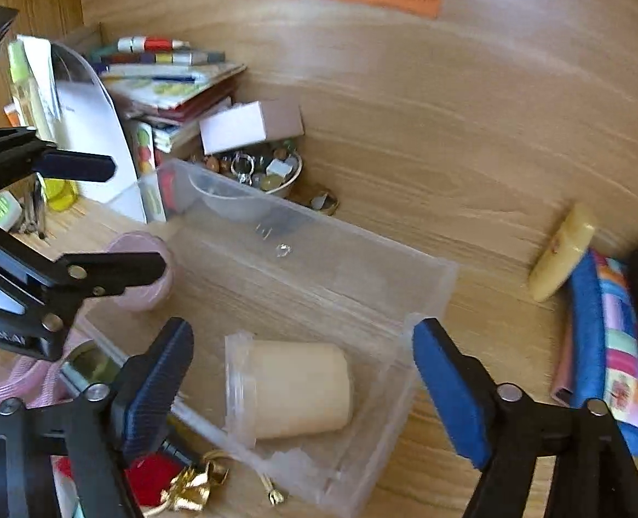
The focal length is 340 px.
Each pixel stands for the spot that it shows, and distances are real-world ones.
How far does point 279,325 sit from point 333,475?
12.0 centimetres

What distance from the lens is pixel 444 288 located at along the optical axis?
19.6 centimetres

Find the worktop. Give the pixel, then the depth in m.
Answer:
(499,180), 0.279 m

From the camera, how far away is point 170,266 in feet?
0.73

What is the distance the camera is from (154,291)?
0.21 metres

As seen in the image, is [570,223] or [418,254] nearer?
[418,254]

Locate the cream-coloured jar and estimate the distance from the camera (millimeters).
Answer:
(302, 388), 163 millimeters

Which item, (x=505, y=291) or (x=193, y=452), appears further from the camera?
(x=505, y=291)

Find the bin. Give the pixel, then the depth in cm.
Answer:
(362, 257), 24.0 cm

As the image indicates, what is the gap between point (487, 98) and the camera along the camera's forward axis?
0.24 m

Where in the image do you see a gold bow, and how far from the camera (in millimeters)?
(197, 484), 147 millimeters

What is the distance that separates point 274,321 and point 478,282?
0.20 metres

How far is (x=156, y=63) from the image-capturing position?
0.870 ft

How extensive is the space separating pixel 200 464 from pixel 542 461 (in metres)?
0.24

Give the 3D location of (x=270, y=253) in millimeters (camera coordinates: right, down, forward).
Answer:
(-43, -5, 302)

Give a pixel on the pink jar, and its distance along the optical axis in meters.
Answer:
[141, 299], 0.212 meters

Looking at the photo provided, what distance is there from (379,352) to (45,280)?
21.8 cm

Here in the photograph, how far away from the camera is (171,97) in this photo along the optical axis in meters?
0.23

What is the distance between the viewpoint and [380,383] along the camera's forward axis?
227 mm

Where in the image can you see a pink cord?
[28,377]

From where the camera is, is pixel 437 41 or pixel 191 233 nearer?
pixel 437 41

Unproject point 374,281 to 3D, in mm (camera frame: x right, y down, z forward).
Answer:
(42, 17, 254)

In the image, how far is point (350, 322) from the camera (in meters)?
0.26
